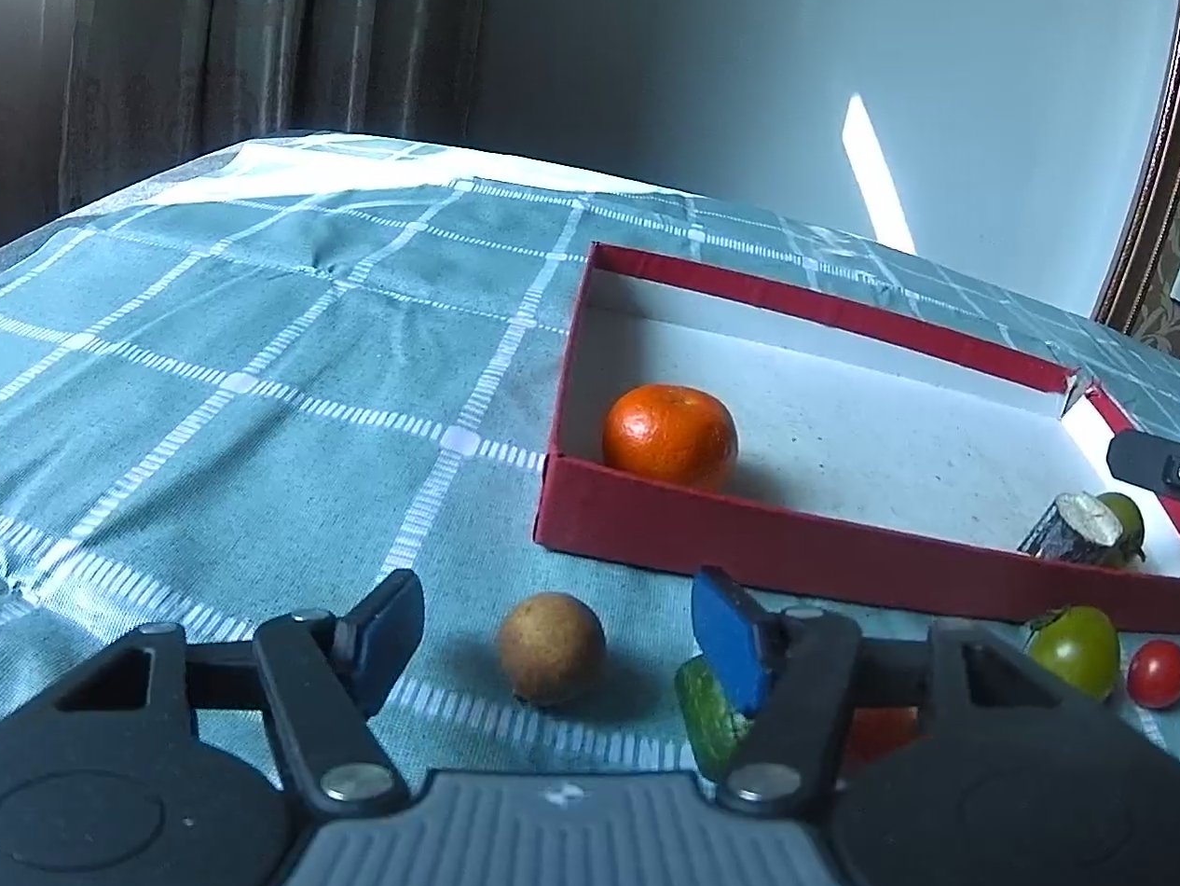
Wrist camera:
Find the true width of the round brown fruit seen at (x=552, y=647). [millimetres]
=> Close to 25 mm.
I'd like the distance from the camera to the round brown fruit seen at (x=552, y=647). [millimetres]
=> 147 mm, roughly.
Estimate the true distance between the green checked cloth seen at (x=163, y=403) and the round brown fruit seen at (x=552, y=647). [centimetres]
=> About 17 cm, straight-line.
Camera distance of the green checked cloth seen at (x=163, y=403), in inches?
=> Roughly 9 in.
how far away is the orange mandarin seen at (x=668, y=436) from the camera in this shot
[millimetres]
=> The orange mandarin seen at (x=668, y=436) sits about 209 mm away.
